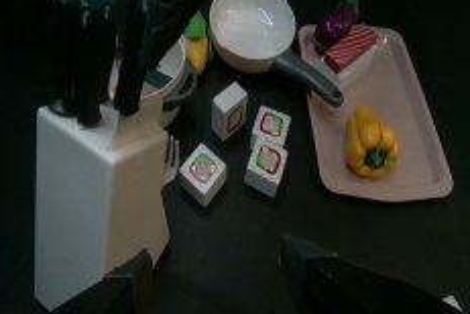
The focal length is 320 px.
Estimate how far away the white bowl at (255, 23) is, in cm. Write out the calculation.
Real size: about 11.6 cm
Edges: (210, 27), (296, 27)
Apparent size = 296 - 210 = 86 px
Distance = focal length * real size / apparent size = 320 * 11.6 / 86 = 43.2 cm
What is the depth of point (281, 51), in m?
0.42
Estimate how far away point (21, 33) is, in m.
0.44
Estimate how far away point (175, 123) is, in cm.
38.2
